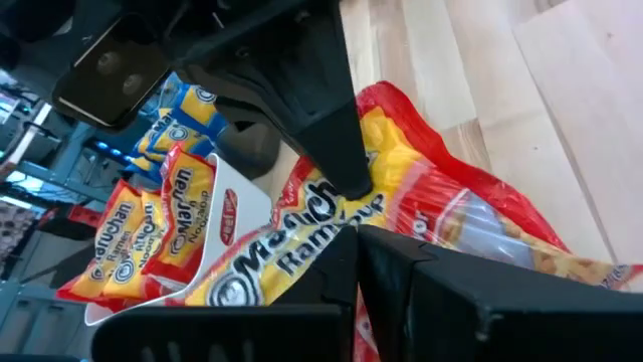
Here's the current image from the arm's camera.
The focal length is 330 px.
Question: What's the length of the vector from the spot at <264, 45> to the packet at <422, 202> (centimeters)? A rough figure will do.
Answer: 8

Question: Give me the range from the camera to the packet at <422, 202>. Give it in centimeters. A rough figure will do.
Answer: 12

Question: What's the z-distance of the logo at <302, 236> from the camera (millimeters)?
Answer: 121

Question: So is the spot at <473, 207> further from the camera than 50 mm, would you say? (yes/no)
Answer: Yes

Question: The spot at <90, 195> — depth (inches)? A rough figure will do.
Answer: 103

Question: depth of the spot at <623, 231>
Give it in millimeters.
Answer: 172

